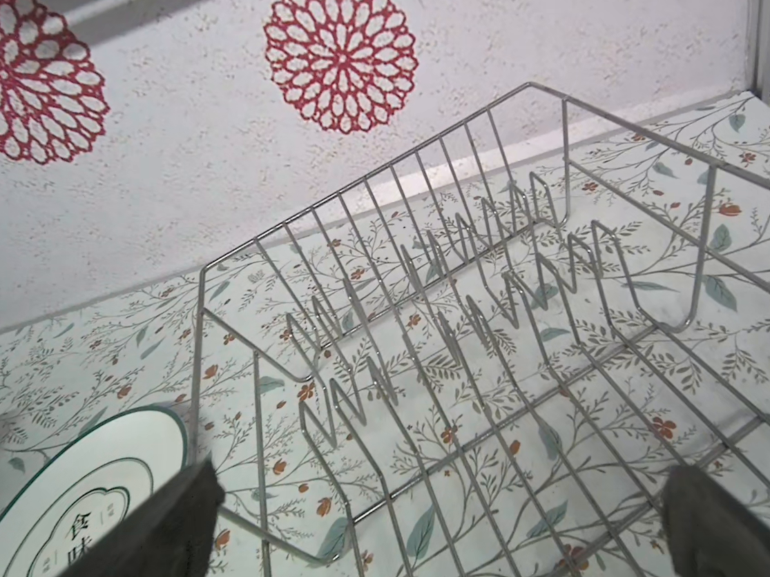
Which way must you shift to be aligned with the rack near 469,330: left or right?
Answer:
Going by the photo, right.
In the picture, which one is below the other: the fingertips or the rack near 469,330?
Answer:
In the picture, the fingertips are below the rack near 469,330.
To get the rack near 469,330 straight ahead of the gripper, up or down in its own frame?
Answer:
The gripper should go down.
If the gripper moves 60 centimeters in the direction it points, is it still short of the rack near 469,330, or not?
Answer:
No
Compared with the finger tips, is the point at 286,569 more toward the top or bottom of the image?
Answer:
The point at 286,569 is nearer the bottom of the image than the finger tips.
